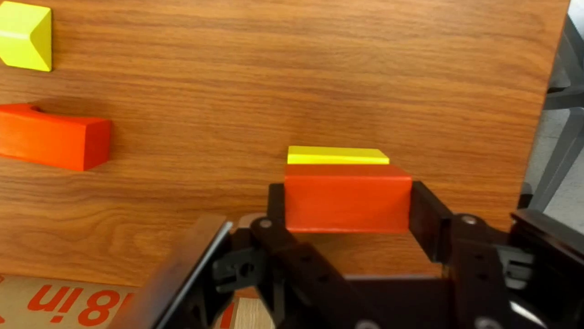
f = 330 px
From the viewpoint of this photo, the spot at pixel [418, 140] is 0.226 meters away.
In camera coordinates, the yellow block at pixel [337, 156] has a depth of 0.200 meters.
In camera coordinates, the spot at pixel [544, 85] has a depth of 0.216 meters.
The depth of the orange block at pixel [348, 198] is 0.160 meters.
